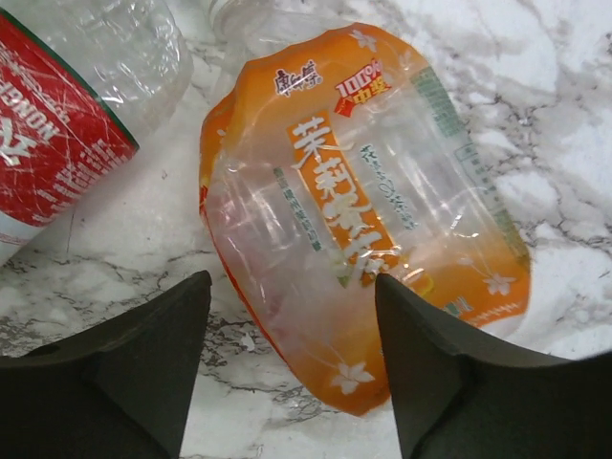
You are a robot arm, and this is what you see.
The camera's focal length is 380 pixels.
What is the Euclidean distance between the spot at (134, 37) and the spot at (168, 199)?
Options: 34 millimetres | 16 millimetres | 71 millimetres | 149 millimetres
71 millimetres
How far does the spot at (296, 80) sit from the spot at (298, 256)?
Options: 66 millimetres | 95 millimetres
66 millimetres
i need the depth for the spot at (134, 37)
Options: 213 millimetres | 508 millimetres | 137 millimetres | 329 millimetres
137 millimetres
